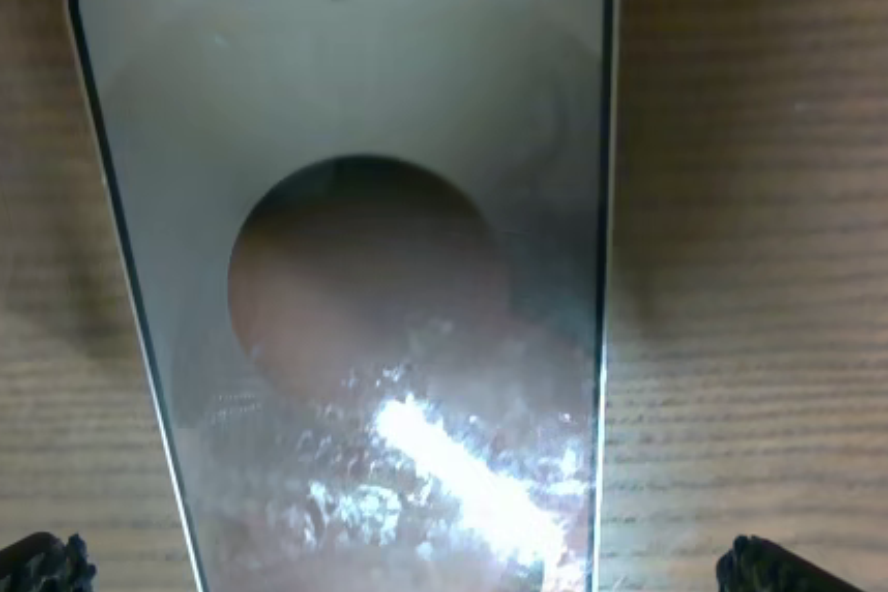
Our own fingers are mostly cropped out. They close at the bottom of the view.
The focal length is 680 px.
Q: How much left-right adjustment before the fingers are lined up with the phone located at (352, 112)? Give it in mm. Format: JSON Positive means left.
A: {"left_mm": 6}
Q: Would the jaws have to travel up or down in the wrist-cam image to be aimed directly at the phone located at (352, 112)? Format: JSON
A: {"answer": "up"}
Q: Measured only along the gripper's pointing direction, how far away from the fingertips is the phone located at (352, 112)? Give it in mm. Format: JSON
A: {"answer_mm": 28}
